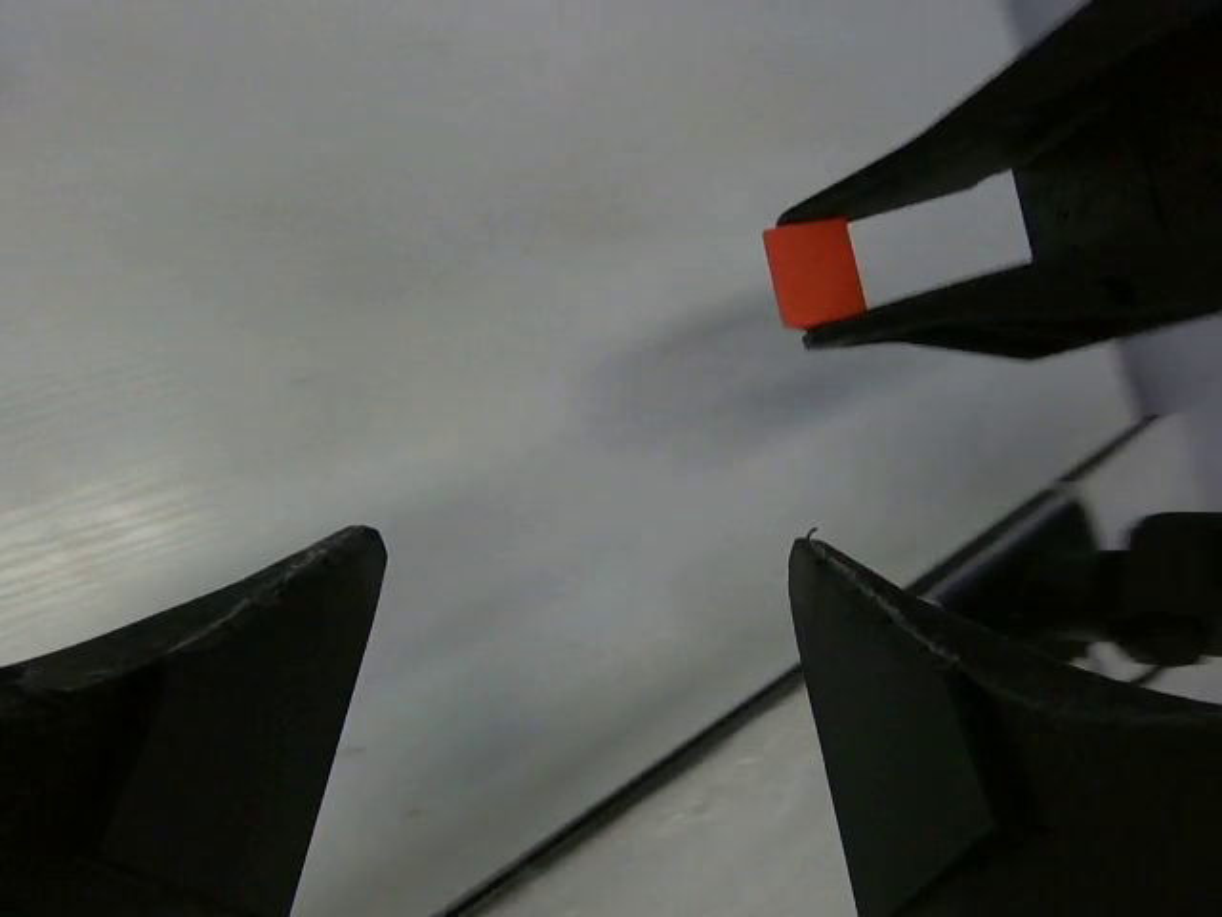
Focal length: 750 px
1. How wide is the cube at (814, 274) from the gripper's point of view?
Options: 0.9 inches | 2.8 inches | 4.7 inches | 1.6 inches
0.9 inches
